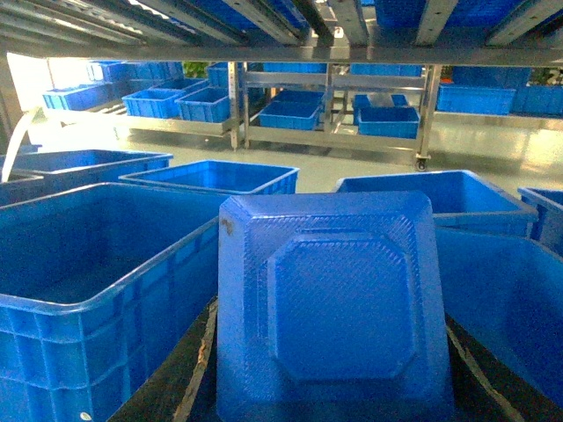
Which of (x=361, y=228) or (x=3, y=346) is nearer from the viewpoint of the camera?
(x=361, y=228)

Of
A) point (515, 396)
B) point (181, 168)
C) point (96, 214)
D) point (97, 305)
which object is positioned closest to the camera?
point (515, 396)

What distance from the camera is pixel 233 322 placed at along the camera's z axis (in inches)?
2.62

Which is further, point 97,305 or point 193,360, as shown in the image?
point 97,305

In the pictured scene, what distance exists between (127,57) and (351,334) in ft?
3.993

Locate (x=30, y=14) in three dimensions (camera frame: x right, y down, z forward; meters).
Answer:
(-0.563, -0.447, 0.764)

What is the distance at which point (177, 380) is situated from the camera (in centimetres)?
6.1

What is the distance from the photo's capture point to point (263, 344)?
0.064m

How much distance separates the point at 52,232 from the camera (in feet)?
1.996

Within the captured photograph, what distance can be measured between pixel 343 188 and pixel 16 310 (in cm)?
82.0

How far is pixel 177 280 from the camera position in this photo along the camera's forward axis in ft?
1.407

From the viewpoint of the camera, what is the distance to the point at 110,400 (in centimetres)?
33.1

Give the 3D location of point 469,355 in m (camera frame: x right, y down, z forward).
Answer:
(0.033, 0.025, 0.065)

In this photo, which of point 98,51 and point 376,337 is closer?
point 376,337

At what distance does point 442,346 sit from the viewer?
0.214 feet

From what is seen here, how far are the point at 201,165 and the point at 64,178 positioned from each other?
401 millimetres

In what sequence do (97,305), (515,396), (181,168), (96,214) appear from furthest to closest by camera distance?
(181,168) > (96,214) > (97,305) > (515,396)

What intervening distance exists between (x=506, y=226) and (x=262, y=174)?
2.320 ft

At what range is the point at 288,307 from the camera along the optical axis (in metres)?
0.065

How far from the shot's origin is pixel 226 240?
71 mm

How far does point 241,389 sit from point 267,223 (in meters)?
0.031

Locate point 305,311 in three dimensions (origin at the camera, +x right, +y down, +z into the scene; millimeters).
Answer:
(3, 17, 65)
